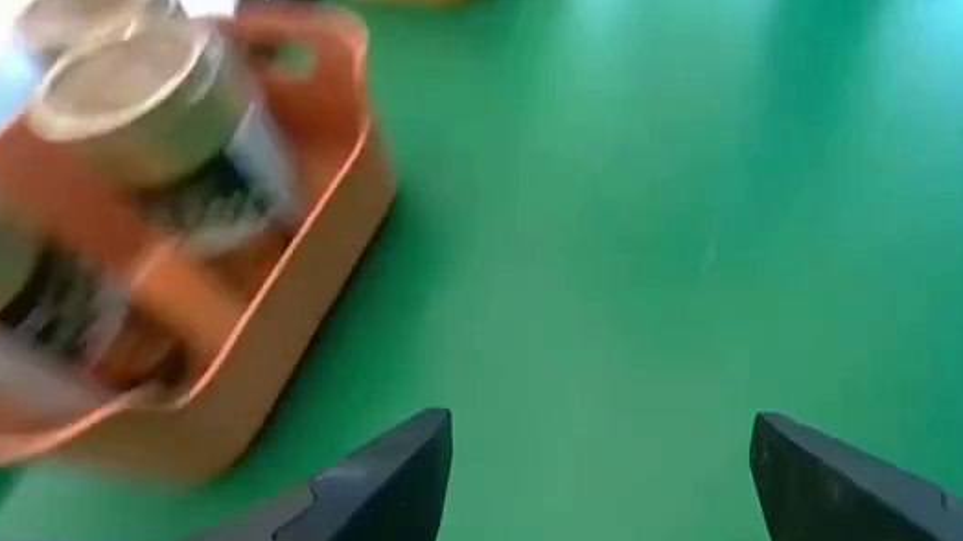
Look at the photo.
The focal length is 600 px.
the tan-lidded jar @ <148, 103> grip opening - 59 mm
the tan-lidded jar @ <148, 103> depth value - 178 mm
